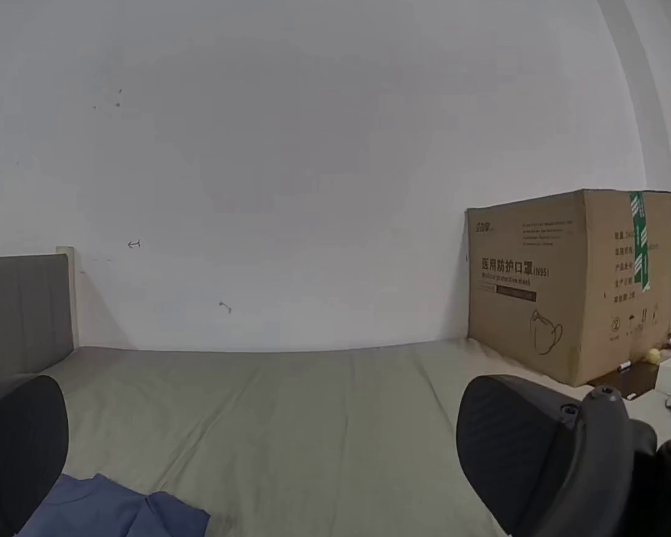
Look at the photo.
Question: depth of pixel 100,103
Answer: 1023 millimetres

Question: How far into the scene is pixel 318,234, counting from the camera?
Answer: 1221 millimetres

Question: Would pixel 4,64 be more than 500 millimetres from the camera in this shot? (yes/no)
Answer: Yes

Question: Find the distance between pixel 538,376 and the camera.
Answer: 886 millimetres

